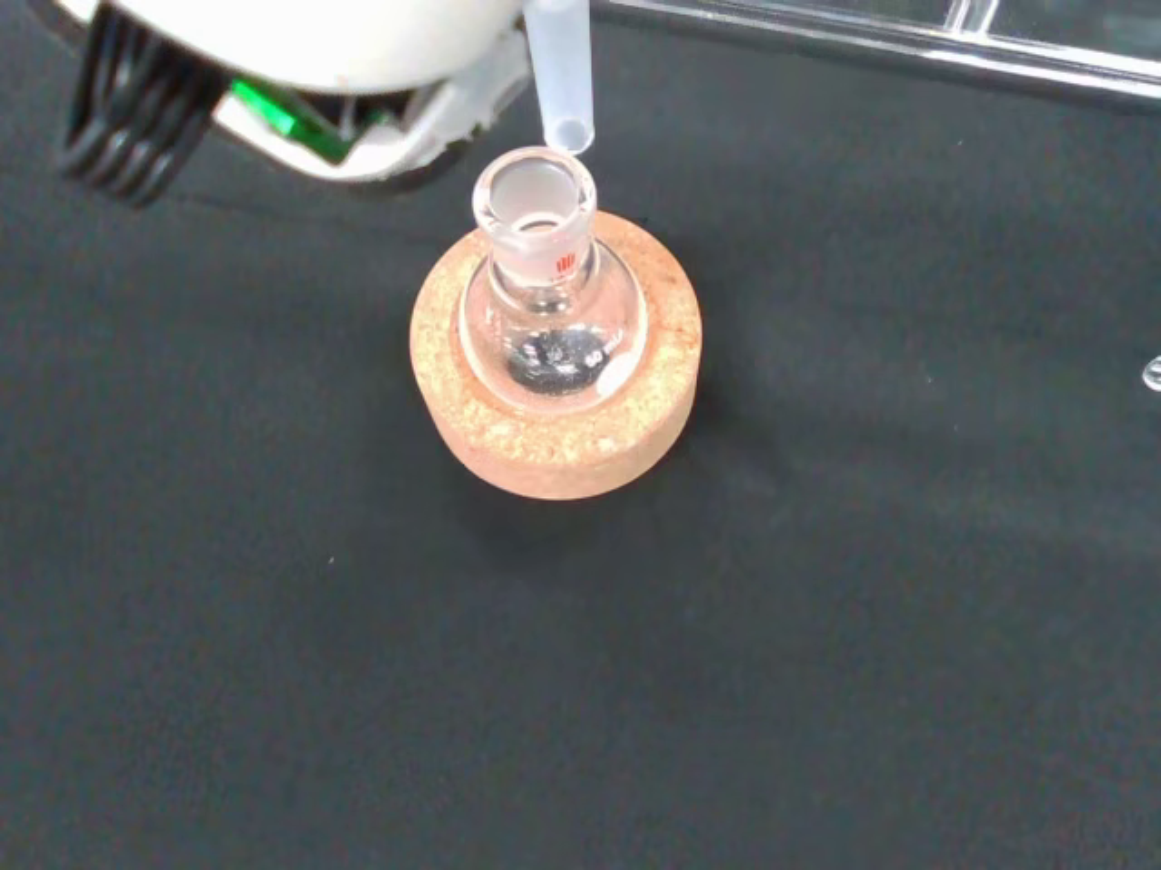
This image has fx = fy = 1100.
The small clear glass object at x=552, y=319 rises 4 inches from the table.
